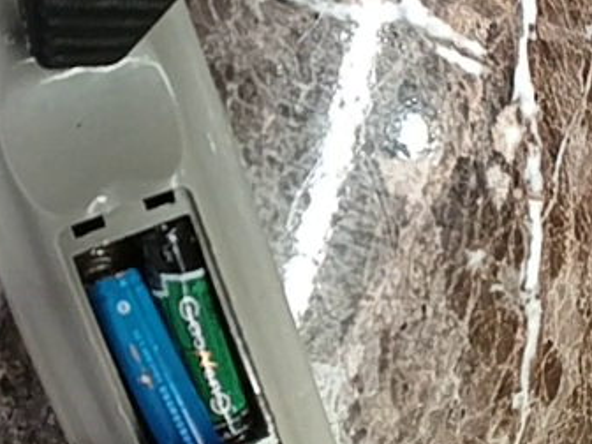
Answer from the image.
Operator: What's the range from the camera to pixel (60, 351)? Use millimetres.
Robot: From the lens, pixel (60, 351) is about 96 millimetres away.
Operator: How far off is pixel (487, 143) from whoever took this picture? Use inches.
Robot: Seen from the camera, pixel (487, 143) lies at a depth of 5.9 inches.
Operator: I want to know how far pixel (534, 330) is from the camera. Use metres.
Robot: Measured from the camera, pixel (534, 330) is 0.161 metres away.
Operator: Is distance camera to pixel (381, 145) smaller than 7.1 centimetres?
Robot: no
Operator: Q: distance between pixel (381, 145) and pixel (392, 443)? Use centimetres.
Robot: Pixel (392, 443) lies at a distance from pixel (381, 145) of about 7.3 centimetres.
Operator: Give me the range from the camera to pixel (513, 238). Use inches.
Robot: Pixel (513, 238) lies at roughly 6.1 inches from the camera.
